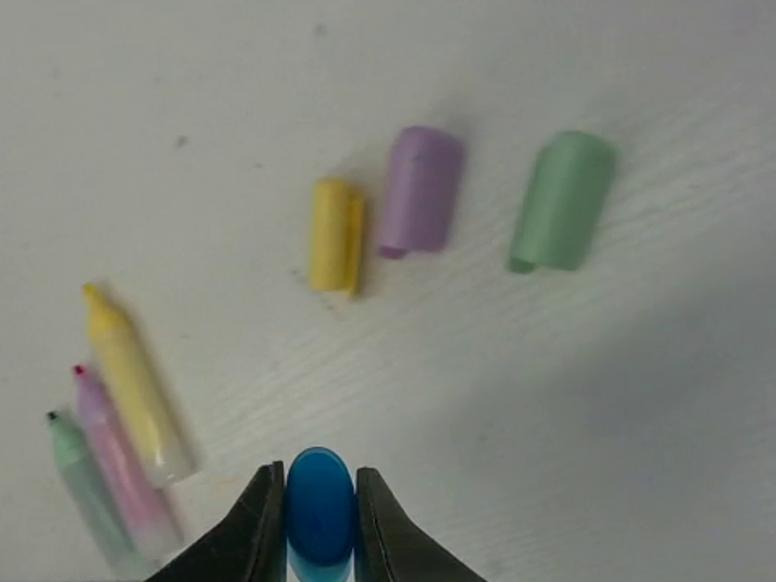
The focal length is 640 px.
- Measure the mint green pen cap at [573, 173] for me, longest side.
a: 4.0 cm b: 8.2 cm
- a
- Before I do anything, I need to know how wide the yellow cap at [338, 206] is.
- 1.8 cm.
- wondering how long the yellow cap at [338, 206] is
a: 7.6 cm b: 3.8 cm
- b
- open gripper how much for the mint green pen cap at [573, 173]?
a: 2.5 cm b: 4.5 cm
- a
